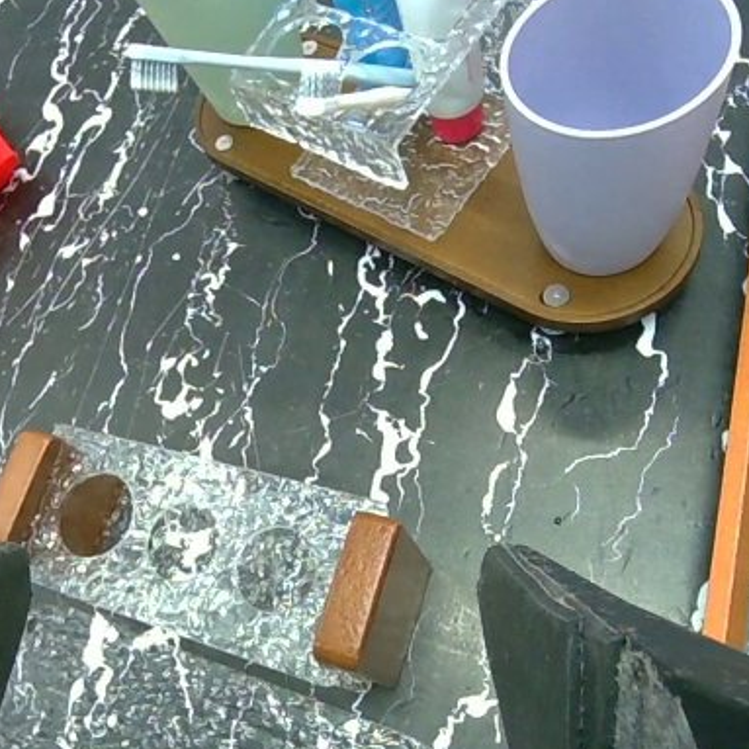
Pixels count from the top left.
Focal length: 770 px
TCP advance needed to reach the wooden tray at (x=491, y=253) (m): 0.236
